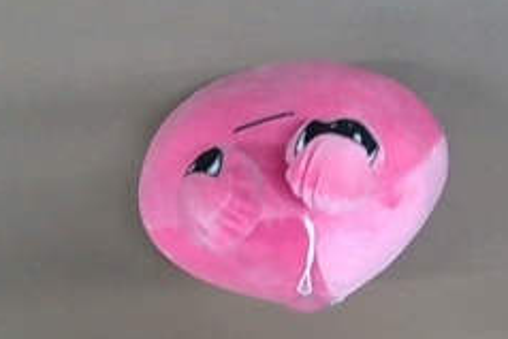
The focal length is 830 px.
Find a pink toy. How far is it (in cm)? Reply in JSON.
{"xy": [287, 184], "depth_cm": 43.7}
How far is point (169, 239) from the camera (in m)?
0.499
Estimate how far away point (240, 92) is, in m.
0.467
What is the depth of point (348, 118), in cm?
42.5
